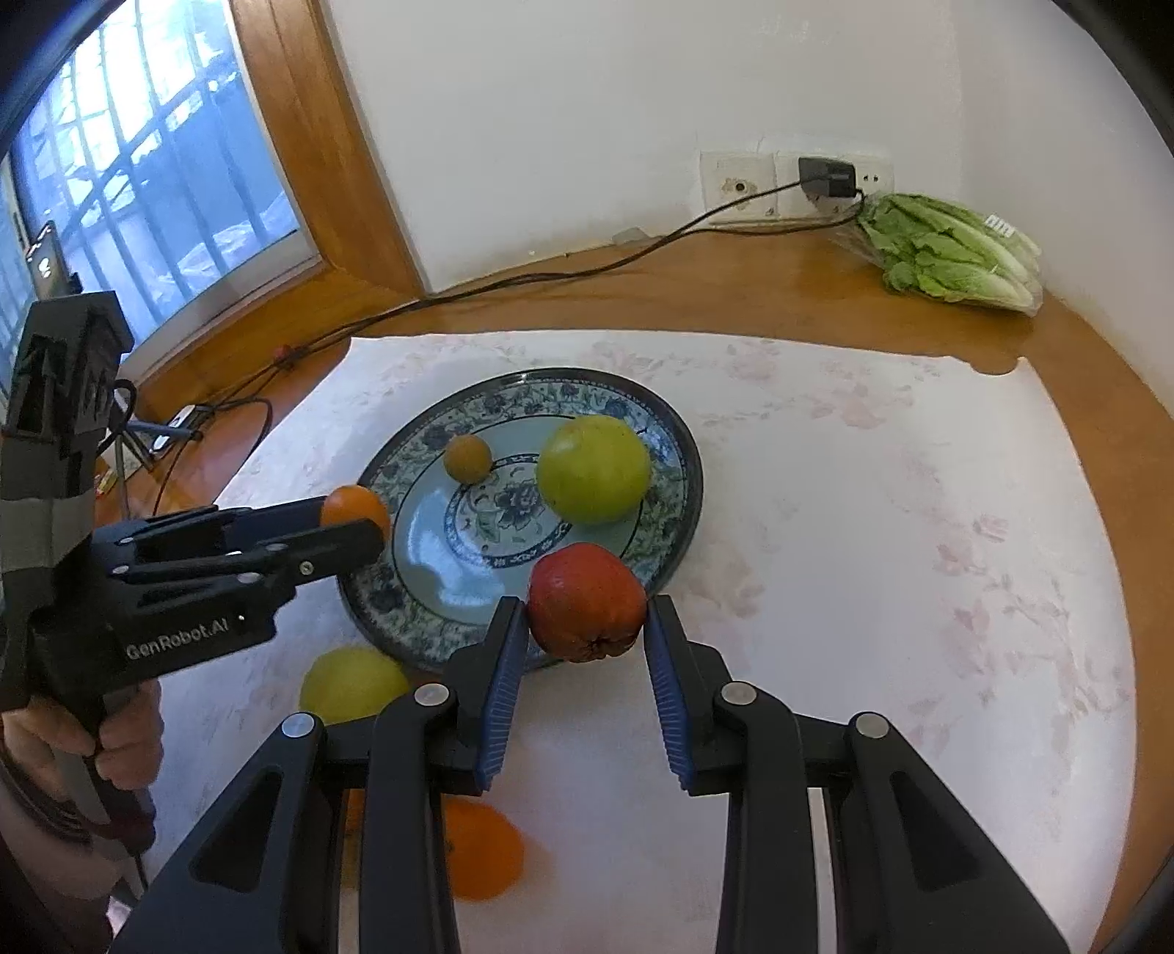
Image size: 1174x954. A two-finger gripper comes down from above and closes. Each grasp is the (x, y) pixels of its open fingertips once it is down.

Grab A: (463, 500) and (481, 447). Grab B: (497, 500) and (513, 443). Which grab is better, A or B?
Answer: A

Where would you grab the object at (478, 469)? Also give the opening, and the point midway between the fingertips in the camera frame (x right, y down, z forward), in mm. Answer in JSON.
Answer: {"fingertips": [[453, 519], [489, 433]], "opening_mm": 60, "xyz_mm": [-60, -9, 224]}

